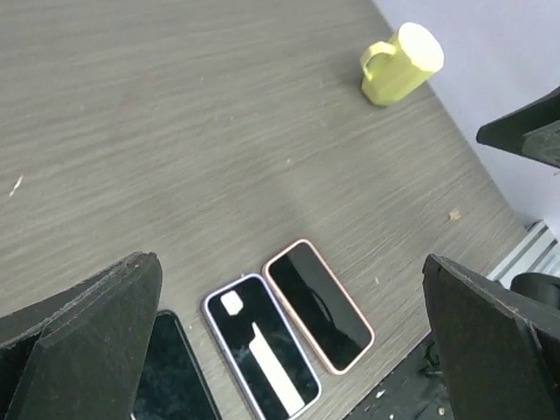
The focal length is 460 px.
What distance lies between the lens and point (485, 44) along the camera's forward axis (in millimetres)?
739

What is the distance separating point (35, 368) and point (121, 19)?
0.573 meters

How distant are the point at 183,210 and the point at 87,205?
0.319 ft

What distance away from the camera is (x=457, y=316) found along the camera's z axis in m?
0.117

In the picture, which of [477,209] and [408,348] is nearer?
[408,348]

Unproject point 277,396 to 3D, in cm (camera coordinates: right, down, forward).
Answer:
(-0.2, 18.8, 46.1)

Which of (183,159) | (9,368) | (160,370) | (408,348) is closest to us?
(9,368)

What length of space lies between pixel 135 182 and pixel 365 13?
54.8 cm

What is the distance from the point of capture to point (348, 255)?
0.583 m

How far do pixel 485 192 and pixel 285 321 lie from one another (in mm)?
465

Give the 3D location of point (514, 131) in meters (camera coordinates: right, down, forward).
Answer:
(0.190, -0.064, 0.359)

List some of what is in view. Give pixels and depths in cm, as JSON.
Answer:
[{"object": "yellow mug", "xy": [399, 63], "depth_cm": 62.9}, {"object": "lavender-rimmed phone case", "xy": [262, 350], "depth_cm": 47.3}, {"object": "bare black phone", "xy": [173, 408], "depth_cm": 41.6}]

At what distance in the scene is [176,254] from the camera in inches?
19.08

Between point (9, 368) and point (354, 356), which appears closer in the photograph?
point (9, 368)

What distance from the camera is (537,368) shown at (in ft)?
0.256

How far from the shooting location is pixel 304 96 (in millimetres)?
658

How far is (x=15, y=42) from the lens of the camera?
494mm

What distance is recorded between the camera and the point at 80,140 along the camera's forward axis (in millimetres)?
485
